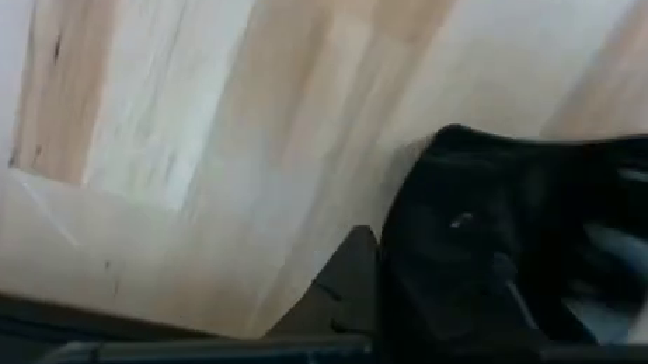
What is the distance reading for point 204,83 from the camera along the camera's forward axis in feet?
0.36

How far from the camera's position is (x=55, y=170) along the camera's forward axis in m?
0.12

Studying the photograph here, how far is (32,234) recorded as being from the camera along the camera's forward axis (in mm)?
127

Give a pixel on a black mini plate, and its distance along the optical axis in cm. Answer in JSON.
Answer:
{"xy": [533, 237], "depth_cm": 13.4}

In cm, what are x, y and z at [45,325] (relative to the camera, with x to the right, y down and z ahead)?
(-7.8, 4.0, 13.1)

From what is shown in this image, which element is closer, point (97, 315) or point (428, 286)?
point (428, 286)

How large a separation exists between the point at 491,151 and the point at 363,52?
1.83 inches

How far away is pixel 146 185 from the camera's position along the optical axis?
12.3 cm

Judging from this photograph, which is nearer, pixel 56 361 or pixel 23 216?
pixel 56 361

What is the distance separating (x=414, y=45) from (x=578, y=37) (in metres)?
0.04

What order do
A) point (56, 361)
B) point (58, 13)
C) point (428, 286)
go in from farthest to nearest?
point (58, 13) → point (428, 286) → point (56, 361)

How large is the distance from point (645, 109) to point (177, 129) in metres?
0.13

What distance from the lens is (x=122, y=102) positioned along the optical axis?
0.11 m

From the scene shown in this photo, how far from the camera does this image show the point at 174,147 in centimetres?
11.8

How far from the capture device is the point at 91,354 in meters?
0.04

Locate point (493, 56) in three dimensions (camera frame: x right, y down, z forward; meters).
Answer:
(0.043, -0.032, 0.113)

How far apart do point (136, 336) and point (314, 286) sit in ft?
0.30

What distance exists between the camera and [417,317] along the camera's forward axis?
71 mm
